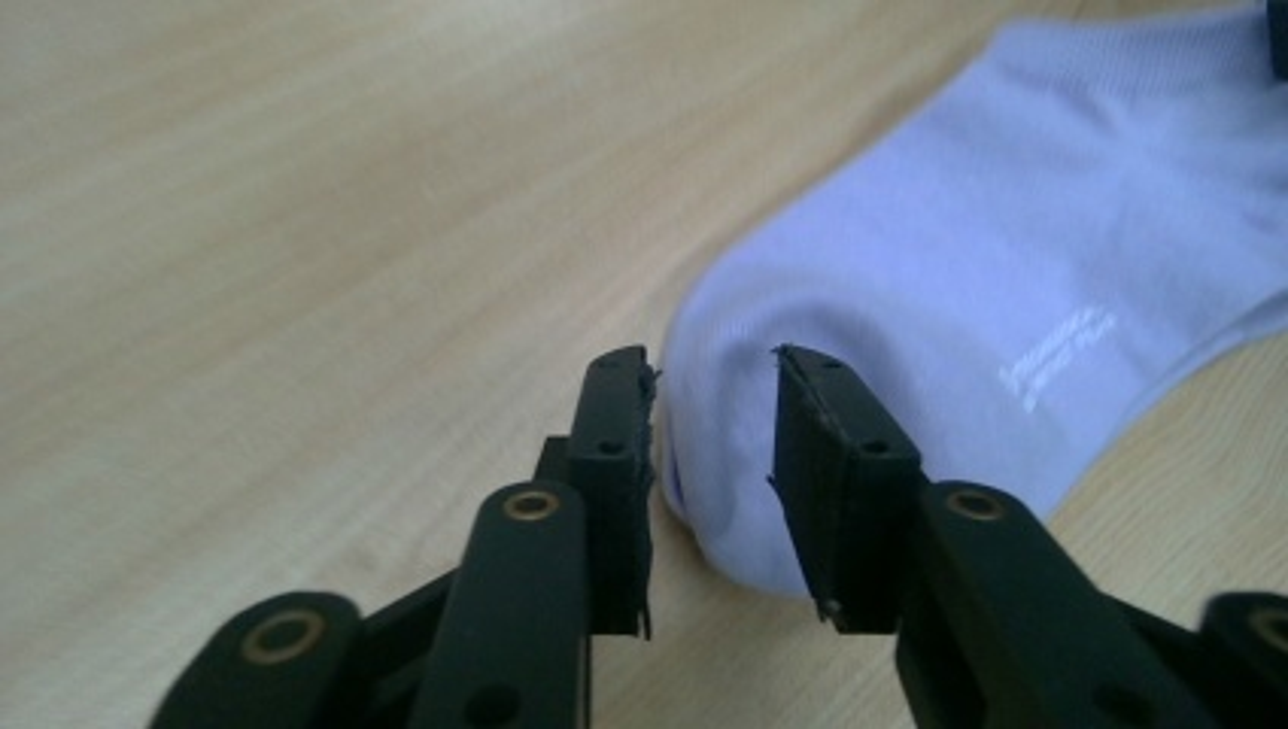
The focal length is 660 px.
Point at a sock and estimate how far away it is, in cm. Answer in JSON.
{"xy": [1031, 262], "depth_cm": 14.5}
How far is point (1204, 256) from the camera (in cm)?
14.6
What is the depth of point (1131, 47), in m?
0.16
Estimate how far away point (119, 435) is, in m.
0.12
